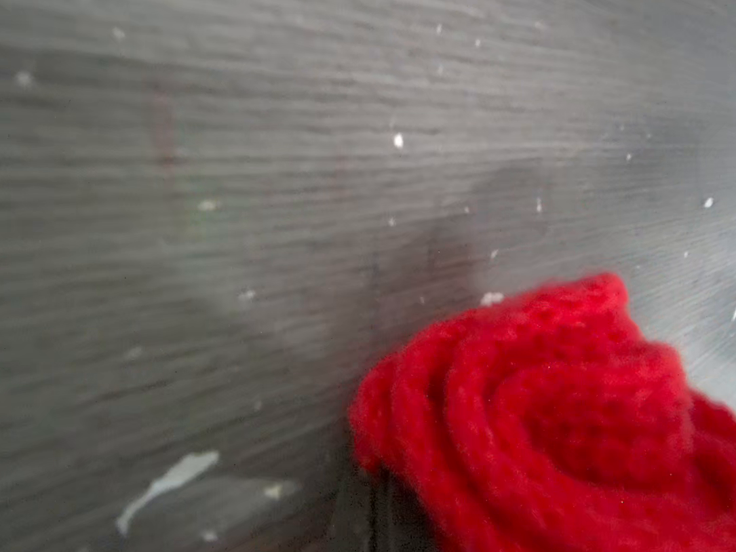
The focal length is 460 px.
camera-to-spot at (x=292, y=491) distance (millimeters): 91
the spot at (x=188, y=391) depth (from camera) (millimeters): 72
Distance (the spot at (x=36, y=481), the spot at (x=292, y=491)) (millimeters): 43
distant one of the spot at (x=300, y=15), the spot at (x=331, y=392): spot at (x=331, y=392)
